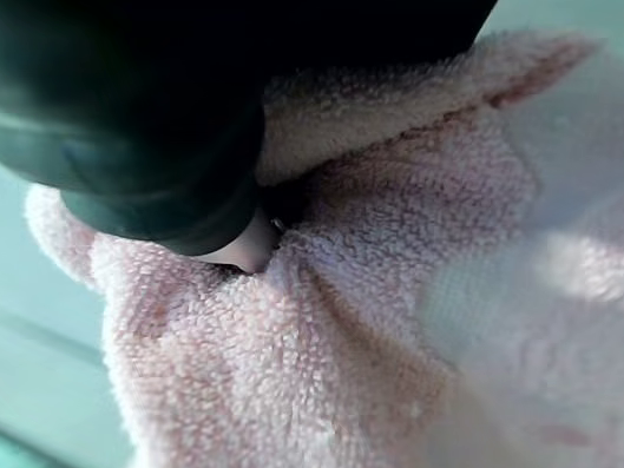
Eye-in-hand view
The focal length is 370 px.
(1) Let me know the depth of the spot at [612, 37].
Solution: The z-distance from the camera to the spot at [612, 37] is 14.5cm.
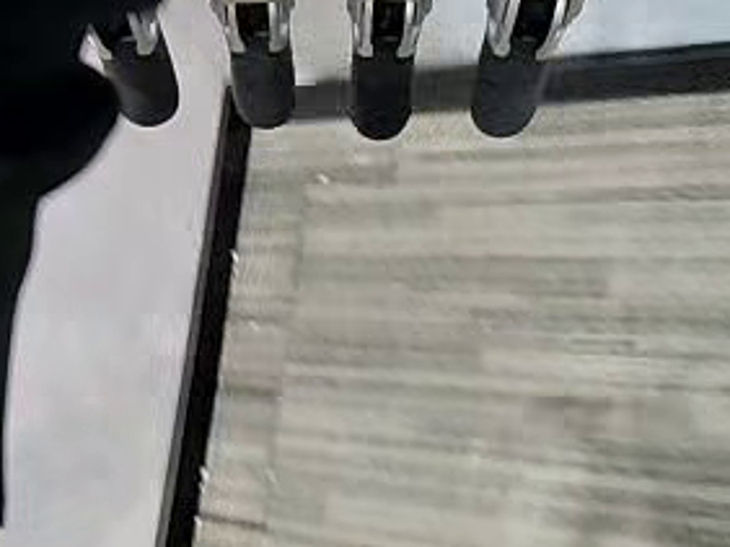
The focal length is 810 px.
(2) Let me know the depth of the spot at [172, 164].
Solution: The z-distance from the camera to the spot at [172, 164] is 66.5cm.
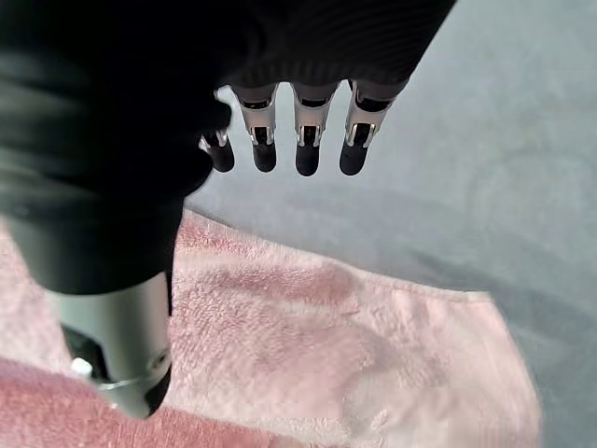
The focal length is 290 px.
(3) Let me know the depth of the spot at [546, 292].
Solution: The z-distance from the camera to the spot at [546, 292] is 28.4cm.
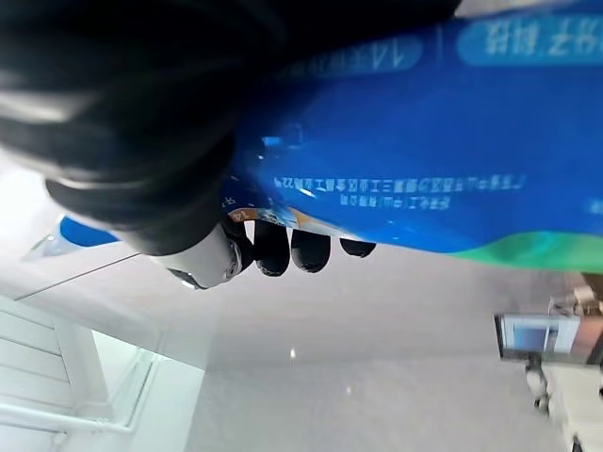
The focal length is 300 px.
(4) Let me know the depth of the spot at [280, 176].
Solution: The z-distance from the camera to the spot at [280, 176] is 9.8cm.
